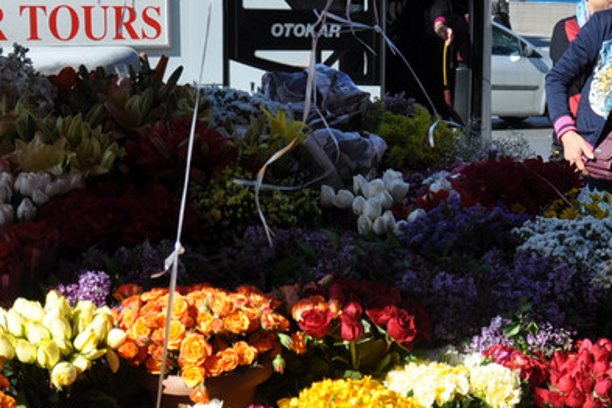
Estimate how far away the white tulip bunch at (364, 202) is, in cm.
381.8
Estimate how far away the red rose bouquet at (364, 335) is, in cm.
308.8
